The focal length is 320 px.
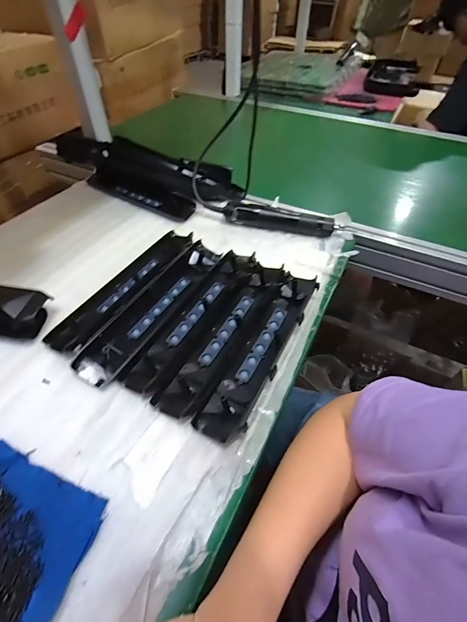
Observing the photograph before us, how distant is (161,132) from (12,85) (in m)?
0.45

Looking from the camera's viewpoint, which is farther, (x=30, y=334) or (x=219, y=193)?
(x=219, y=193)

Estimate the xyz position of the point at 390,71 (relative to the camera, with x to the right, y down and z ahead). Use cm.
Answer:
(73.0, -111.2, 147.2)

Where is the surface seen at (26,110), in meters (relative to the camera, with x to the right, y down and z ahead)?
(-0.668, -0.645, 1.022)

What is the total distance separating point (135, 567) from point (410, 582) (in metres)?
0.20

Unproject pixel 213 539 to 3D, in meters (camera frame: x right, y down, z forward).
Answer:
(-0.018, 0.199, 0.276)

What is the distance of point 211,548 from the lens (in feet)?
0.89

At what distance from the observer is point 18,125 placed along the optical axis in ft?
3.35

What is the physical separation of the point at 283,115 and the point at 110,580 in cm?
133.4

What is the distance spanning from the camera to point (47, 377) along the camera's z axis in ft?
1.22

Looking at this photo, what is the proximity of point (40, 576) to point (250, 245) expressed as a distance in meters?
0.48

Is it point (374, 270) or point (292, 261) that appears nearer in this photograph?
point (292, 261)

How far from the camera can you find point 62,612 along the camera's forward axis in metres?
0.24

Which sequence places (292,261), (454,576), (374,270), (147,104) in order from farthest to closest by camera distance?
(147,104) > (374,270) > (292,261) > (454,576)

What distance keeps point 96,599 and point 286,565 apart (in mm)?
151

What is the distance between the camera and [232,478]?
1.002 ft

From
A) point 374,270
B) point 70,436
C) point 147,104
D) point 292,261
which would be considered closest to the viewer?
point 70,436

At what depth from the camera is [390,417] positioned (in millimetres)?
260

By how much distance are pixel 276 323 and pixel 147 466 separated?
0.23 metres

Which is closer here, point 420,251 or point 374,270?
point 420,251

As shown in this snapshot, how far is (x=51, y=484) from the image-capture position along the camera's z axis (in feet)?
0.97

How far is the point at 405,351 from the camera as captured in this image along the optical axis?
1.16 meters

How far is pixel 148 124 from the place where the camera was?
1.09 metres
